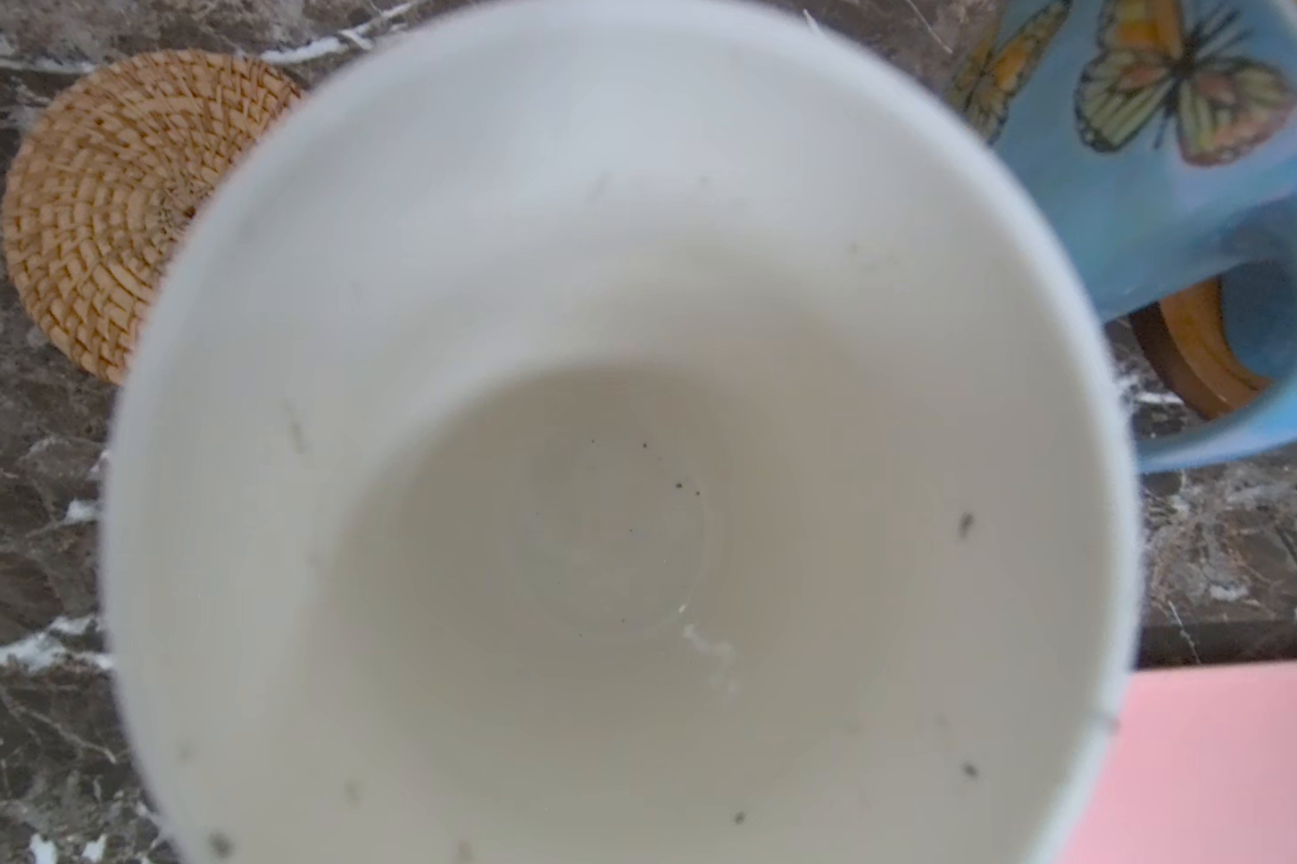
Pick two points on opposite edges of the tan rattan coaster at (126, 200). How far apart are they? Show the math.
Physical size ≈ 9.6 cm
Opposite edges: (33, 320), (204, 51)
Apparent size = sqrt((204 - 33)^2 + (320 - 51)^2) = 319 px
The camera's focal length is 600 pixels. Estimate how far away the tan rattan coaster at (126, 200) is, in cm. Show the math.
Depth = focal length * physical size / apparent size = 600 * 9.6 / 319 = 18.1 cm
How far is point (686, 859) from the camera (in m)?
0.080
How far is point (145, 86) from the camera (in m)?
0.191
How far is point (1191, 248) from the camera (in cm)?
13.0
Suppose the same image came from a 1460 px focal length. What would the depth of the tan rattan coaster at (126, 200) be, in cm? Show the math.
Depth = focal length * physical size / apparent size = 1460 * 9.6 / 319 = 43.9 cm
